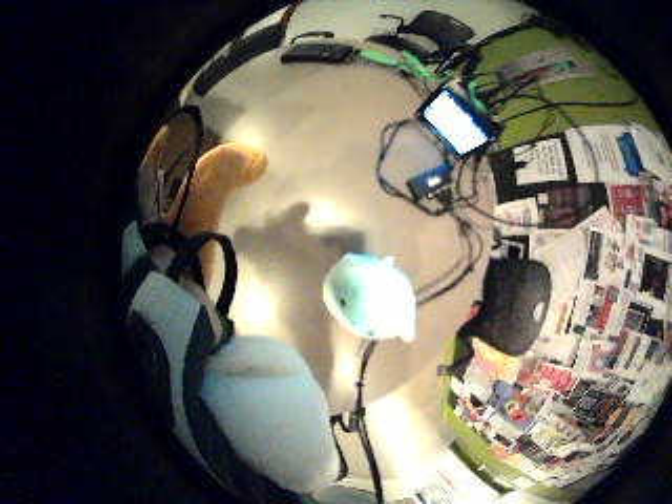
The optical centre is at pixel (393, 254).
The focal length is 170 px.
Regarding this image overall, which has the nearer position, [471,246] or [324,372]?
[324,372]

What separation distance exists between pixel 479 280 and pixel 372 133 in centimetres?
34.9

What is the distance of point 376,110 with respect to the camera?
0.771 feet

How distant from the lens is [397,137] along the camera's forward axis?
0.253 metres

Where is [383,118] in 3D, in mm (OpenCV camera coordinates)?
(-19, -238, 241)

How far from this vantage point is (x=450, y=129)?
233 millimetres

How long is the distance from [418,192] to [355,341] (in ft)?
0.836

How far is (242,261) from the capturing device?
0.574 feet

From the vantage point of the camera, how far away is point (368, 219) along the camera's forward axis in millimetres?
242

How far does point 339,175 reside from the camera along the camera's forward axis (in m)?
0.222

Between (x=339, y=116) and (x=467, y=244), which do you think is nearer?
(x=339, y=116)

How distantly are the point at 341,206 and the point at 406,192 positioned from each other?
0.347ft

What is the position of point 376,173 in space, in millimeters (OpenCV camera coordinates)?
(-25, -121, 239)

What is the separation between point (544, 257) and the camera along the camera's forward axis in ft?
1.805

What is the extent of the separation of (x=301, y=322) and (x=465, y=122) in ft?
1.279

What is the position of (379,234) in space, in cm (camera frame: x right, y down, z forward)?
(-2.2, -2.9, 24.9)

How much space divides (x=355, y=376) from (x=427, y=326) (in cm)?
16.0

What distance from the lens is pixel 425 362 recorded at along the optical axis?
298mm

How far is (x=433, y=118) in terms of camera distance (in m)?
0.233
